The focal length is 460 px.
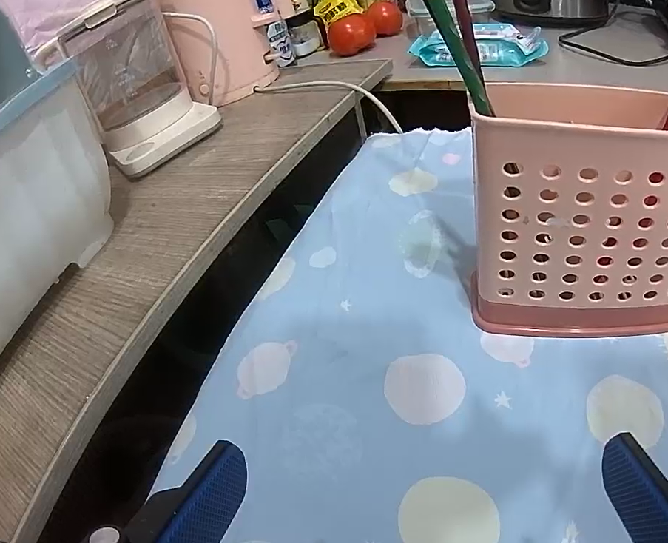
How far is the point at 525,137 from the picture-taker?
7.57 inches

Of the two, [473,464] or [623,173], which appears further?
[473,464]

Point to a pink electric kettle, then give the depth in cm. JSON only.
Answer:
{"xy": [227, 21], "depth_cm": 55.7}

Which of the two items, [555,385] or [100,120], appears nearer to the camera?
[555,385]

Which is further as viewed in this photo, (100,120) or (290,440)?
(100,120)

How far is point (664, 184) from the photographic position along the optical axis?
182mm

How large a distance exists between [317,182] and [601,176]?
375mm

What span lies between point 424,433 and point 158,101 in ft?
1.668

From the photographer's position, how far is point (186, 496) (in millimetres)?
85

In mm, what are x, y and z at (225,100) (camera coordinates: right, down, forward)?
(-165, -247, 621)

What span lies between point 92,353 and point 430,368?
24.7 cm

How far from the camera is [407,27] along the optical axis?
0.840 metres

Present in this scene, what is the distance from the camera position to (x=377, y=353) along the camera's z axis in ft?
0.954

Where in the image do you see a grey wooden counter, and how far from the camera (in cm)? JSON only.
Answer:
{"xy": [123, 302], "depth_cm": 34.0}

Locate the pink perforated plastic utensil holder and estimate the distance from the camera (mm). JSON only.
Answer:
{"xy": [604, 242], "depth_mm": 220}

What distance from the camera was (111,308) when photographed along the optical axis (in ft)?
1.111

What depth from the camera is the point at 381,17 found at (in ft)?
2.540

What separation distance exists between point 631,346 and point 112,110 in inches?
23.75

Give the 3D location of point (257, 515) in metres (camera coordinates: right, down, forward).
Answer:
(-0.050, 0.137, 0.233)

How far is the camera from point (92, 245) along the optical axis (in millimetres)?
407
